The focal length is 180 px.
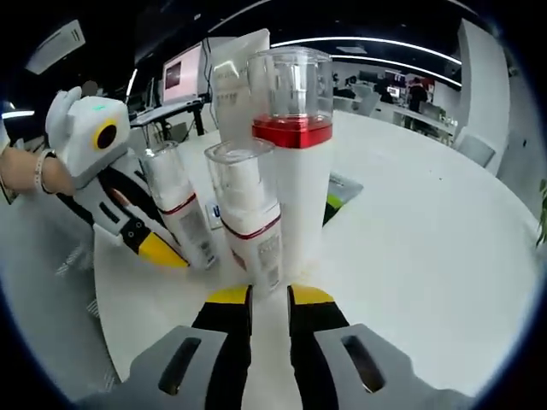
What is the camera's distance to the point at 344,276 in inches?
5.89

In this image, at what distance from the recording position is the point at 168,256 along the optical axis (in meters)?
0.14

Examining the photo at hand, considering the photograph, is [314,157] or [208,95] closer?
[314,157]

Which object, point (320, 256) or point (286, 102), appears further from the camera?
point (320, 256)

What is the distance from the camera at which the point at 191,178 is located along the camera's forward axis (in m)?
0.33

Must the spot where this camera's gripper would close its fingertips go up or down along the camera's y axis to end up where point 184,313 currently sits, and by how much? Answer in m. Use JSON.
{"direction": "down", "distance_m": 0.040}

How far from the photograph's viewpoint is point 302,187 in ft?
0.31

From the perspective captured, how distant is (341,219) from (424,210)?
0.15m

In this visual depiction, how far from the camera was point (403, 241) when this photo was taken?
0.17 meters

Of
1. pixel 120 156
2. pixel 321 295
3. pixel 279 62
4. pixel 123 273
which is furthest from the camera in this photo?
pixel 123 273

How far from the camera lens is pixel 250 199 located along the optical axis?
0.270ft

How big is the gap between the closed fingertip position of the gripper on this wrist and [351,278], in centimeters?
6.8

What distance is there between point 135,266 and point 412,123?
132.43 inches

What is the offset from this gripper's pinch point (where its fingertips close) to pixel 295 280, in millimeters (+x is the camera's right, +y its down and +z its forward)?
(11, 12, 25)

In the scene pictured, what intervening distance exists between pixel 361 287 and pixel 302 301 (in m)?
0.09

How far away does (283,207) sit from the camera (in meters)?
0.10

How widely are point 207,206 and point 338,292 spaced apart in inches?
7.84

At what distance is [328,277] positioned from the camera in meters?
0.15

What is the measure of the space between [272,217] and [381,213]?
190 millimetres

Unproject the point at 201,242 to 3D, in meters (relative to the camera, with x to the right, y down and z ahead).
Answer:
(-0.057, 0.030, 0.139)

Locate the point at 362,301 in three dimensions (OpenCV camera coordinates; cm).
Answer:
(8.0, 8.3, 12.7)

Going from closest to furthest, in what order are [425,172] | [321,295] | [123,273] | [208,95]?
[321,295]
[123,273]
[425,172]
[208,95]

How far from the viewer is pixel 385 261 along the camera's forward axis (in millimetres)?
154

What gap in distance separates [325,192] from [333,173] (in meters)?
0.20

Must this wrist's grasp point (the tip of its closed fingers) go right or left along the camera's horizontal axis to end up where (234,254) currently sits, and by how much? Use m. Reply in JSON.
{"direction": "left", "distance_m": 0.036}

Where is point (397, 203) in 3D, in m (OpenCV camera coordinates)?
(0.191, -0.003, 0.226)

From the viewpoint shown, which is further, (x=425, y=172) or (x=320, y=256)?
(x=425, y=172)
